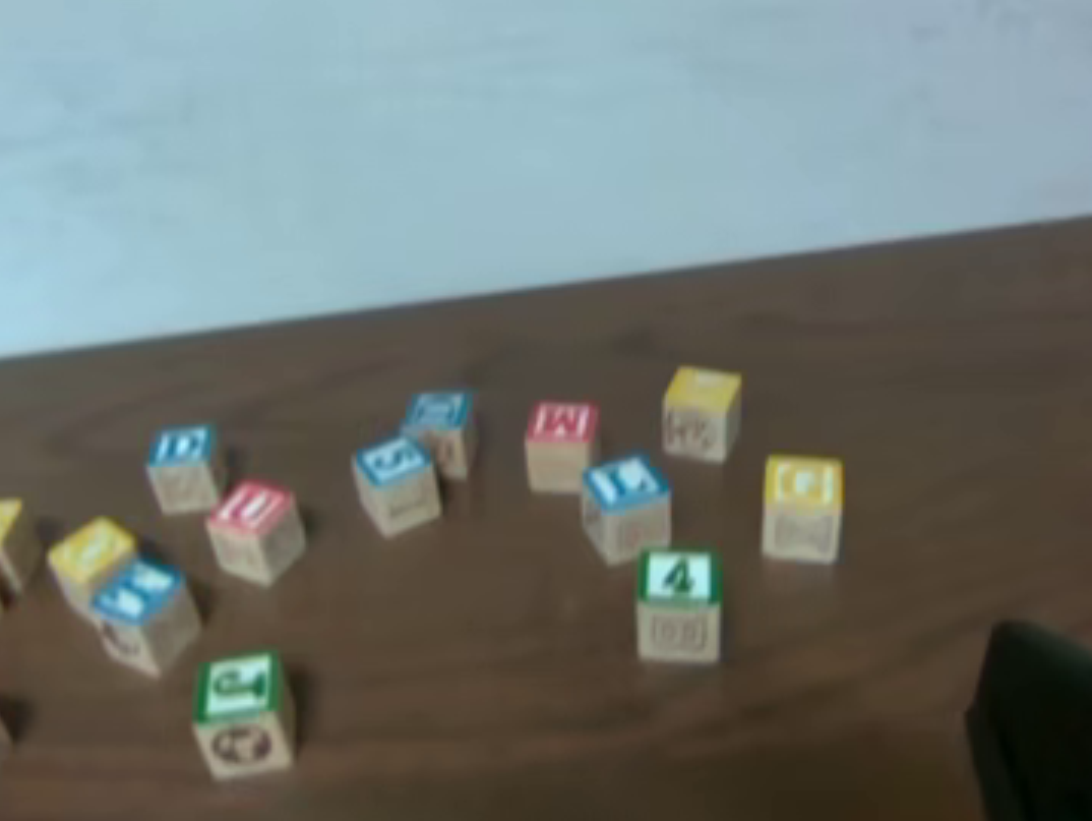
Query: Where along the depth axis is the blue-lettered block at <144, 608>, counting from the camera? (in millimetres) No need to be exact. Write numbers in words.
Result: Three hundred ninety-seven millimetres
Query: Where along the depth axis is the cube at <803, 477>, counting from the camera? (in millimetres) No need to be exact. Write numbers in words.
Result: Four hundred eleven millimetres
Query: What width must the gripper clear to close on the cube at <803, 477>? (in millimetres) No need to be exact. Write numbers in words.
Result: Twenty-nine millimetres
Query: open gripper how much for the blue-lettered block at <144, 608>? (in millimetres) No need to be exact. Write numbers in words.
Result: Forty-three millimetres
